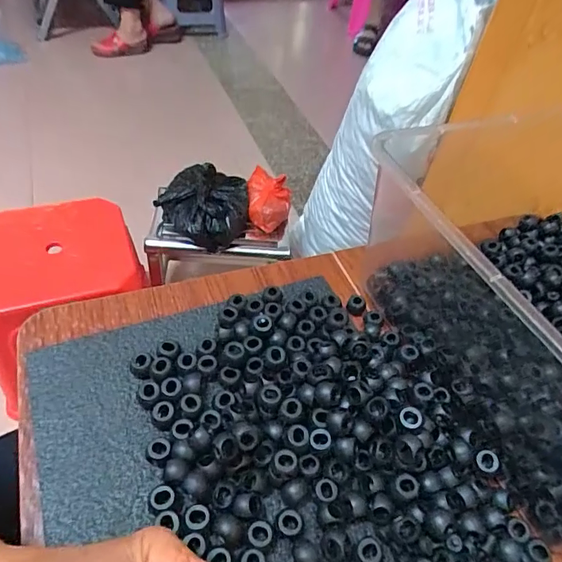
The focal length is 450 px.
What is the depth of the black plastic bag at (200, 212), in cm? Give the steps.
Edge pixels: (170, 181), (246, 228)
True size ≈ 18.2 cm
Size in pixels = √((246 − 170)² + (228 − 181)²) = 89 px
Distance from the camera = focal length × true size ÷ size in pixels = 450 × 18.2 ÷ 89 = 92.0 cm
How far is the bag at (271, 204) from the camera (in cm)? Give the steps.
Edge pixels: (259, 166), (262, 234)
True size ≈ 14.9 cm
Size in pixels = √((262 − 259)² + (234 − 166)²) = 68 px
Distance from the camera = focal length × true size ÷ size in pixels = 450 × 14.9 ÷ 68 = 98.6 cm
